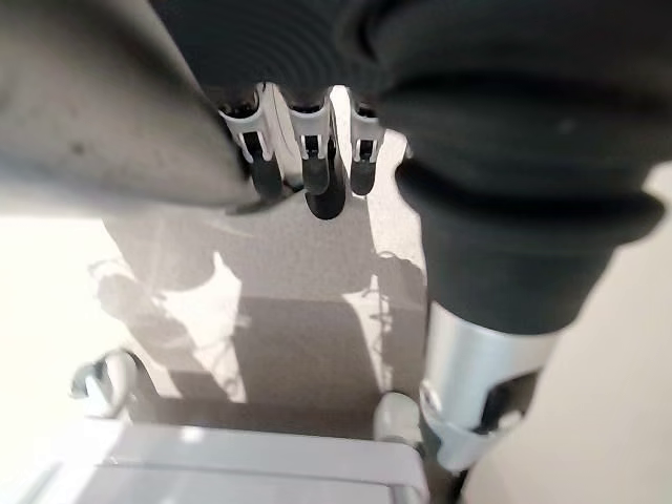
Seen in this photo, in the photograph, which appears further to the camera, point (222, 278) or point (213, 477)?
point (222, 278)

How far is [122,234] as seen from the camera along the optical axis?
24.14 inches

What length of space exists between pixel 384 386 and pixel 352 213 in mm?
338

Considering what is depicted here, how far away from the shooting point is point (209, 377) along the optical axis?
2.147ft

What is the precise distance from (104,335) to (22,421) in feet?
0.963

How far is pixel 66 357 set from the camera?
2.191ft

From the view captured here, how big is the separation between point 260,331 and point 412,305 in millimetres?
295

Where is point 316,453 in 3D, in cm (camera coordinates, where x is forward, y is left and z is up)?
(48.4, 1.9, -26.5)

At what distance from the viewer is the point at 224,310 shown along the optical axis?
628 mm

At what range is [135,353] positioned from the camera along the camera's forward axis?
65.6 cm

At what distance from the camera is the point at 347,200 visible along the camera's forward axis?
574 mm

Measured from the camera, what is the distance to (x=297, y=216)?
1.921 ft

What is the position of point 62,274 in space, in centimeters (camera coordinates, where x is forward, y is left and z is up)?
(63.5, 51.5, 0.1)

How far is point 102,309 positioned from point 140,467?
333mm

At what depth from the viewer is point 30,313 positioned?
25.80 inches

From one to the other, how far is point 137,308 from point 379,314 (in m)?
0.472

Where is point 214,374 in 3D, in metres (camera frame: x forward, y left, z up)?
(0.653, 0.230, -0.199)

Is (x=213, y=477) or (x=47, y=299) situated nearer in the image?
(x=213, y=477)

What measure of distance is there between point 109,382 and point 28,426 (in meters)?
0.306

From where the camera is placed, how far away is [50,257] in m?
0.631
